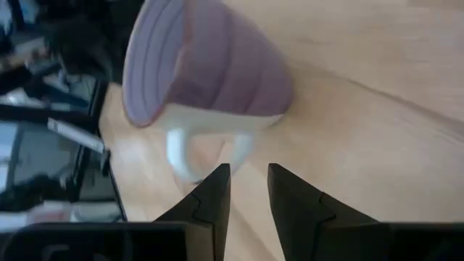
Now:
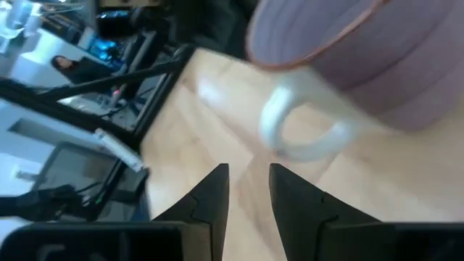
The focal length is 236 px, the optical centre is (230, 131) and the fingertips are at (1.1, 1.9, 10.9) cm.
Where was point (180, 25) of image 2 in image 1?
[66, 63]
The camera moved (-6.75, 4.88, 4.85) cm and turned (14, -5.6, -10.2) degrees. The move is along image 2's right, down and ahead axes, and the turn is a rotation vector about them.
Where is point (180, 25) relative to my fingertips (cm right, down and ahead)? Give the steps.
Same point in image 1: (66, 63)
Lens distortion: small
With the camera's turn undone = (66, 63) rotated by (-14, 5.6, 10.2) degrees = (113, 101)
Parallax in y = 101 - 25 = 76 px
Pixels from centre = 101 - 131 = -30 px
Depth = (focal length * move down - pixels from centre * move ahead) / parallax = (236 * 4.88 - (-30) * 4.85) / 76 = (1151.68 - (-145.5)) / 76 = 1297.18 / 76 = 17.1 cm
Right of the camera = (x - centre x) * depth / focal length = (180 - 230) * 17.1 / 236 = -3.6 cm
Down from the camera = (y - centre y) * depth / focal length = (25 - 131) * 17.1 / 236 = -7.7 cm
Offset = (right, down, depth) - fingertips = (-3.6, -7.7, 17.1) - (1.1, 1.9, 10.9) = (-4.7, -9.6, 6.2) cm
If I closed now, would that point be between the fingertips? no
